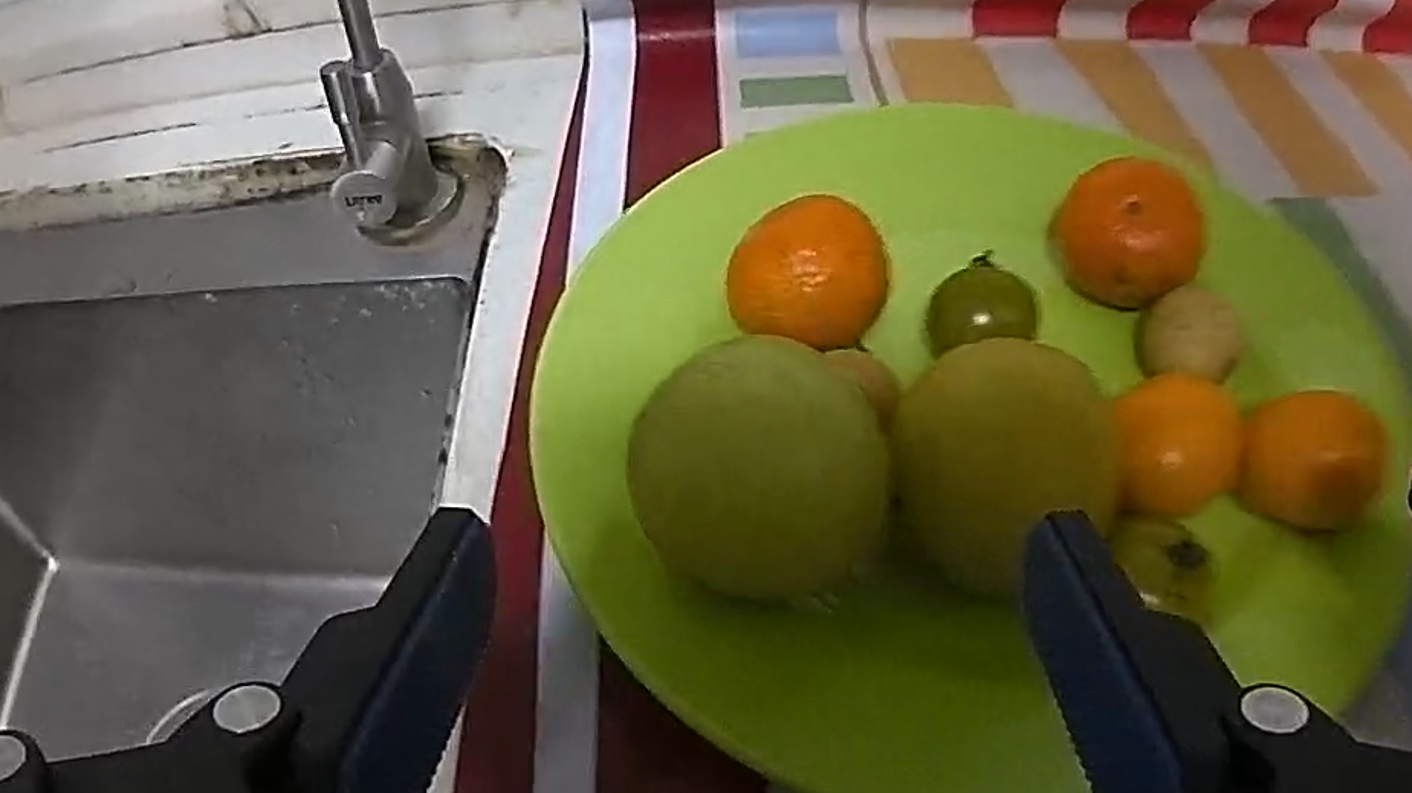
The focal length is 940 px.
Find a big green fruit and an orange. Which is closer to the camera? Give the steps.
Big green fruit: at (757, 460), depth ≈ 16.0 cm
Orange: at (809, 274), depth ≈ 21.7 cm
Depths: 16.0 < 21.7
Closer: big green fruit
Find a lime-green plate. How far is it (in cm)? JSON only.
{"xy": [902, 702], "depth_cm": 16.3}
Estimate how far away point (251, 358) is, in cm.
31.0
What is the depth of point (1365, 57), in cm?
37.2
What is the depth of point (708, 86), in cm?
34.4
